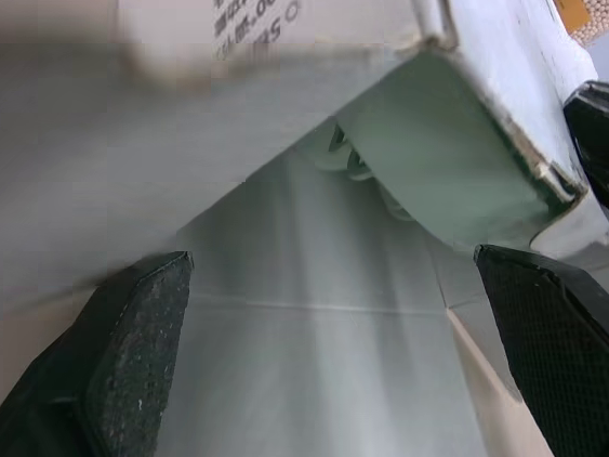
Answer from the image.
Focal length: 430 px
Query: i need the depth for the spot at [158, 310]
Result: 78 millimeters
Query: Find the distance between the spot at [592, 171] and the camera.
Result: 104 millimeters
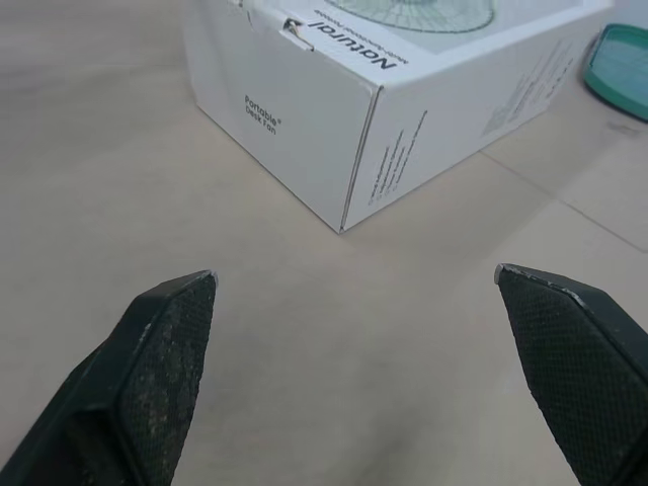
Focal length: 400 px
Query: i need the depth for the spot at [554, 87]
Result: 305 millimeters
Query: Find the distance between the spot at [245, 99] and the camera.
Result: 215 millimeters
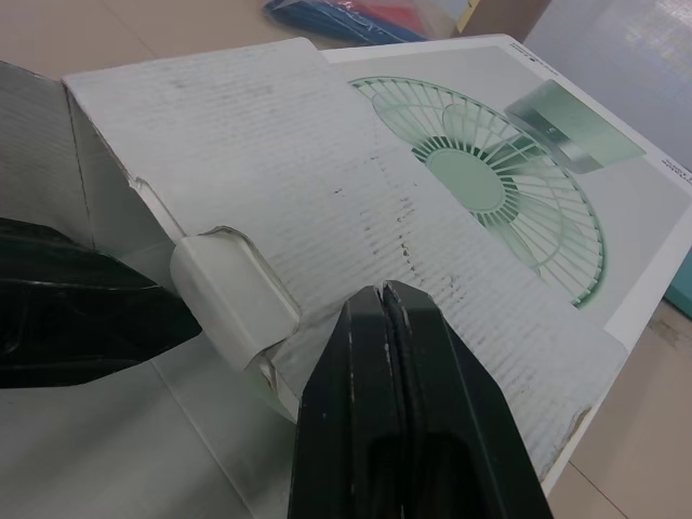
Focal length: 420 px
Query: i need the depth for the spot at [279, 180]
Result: 113 millimeters
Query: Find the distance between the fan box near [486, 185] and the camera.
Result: 142 millimeters
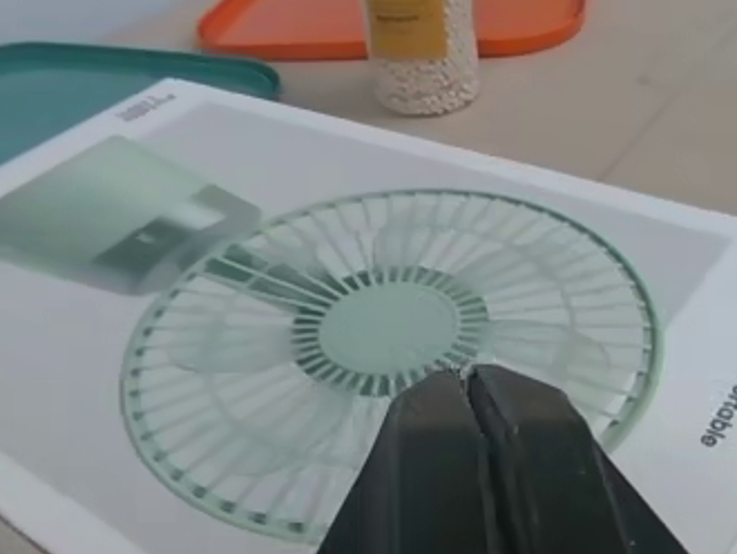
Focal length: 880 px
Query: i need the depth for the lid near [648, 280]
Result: 184 millimeters
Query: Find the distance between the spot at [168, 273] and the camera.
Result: 205 millimeters
